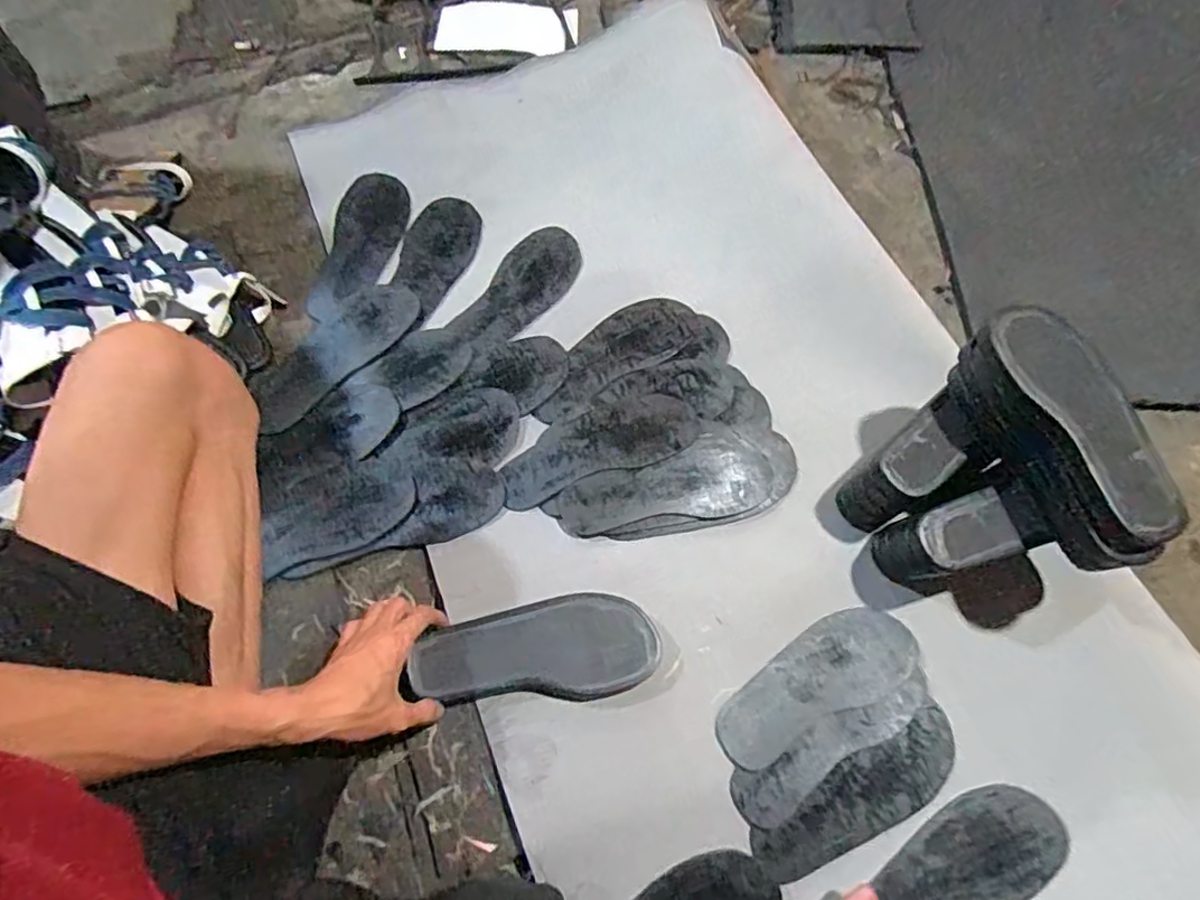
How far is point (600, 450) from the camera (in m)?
0.763
